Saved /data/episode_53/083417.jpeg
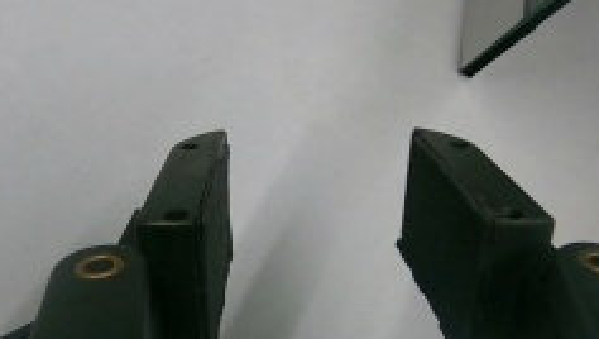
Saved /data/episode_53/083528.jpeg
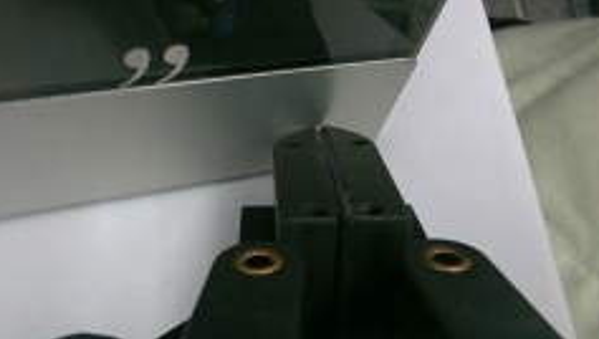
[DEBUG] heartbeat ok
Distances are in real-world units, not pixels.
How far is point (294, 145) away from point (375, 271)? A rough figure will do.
Straight line: 35 mm.

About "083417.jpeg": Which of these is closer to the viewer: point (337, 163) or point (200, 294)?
The closer one is point (200, 294).

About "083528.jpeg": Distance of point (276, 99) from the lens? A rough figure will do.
Somewhere near 113 mm.

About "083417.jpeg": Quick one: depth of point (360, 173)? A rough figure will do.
Depth: 161 mm.

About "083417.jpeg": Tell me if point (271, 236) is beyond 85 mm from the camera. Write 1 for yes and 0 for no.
1

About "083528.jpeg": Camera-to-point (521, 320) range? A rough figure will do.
About 62 mm from the camera.

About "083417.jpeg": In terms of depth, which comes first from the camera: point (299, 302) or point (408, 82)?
Should be point (299, 302).

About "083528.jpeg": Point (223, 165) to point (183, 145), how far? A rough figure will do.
Close to 14 mm.

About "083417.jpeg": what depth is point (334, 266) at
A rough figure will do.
Around 143 mm.

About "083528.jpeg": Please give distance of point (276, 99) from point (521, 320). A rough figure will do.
Just about 67 mm.

